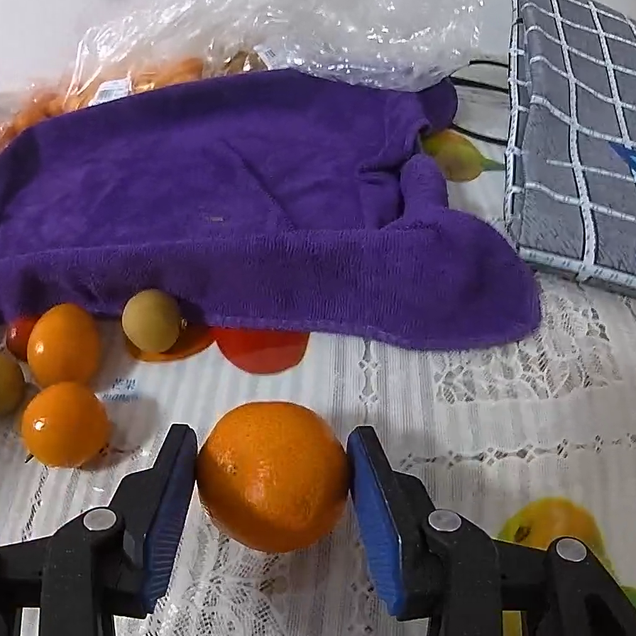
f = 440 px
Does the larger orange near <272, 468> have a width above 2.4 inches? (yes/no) No.
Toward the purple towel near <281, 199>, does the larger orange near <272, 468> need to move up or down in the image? up
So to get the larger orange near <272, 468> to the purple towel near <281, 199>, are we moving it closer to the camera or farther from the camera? farther
